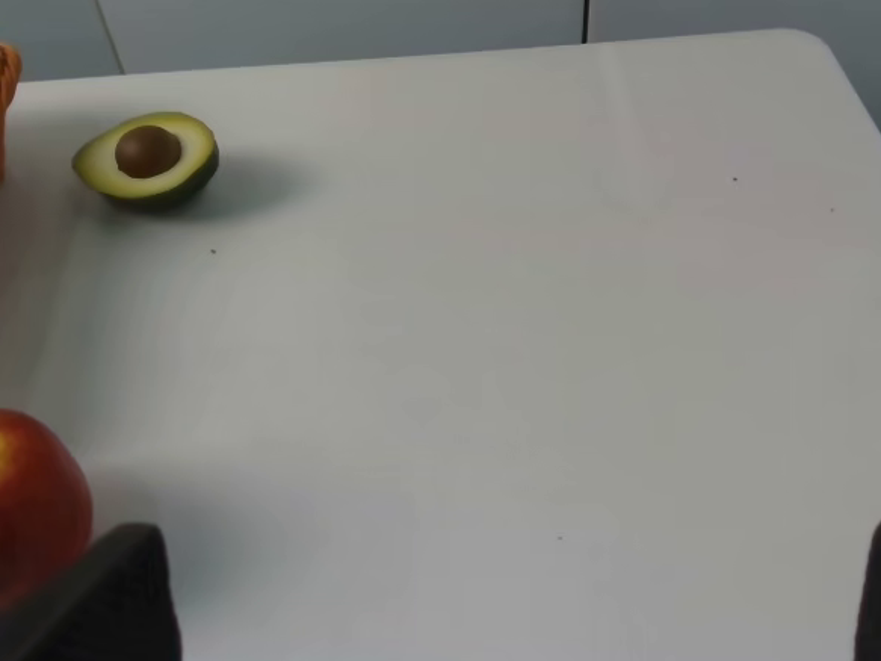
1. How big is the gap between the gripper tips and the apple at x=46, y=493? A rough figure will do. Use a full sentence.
The distance separating the apple at x=46, y=493 from the fingertips is 12 inches.
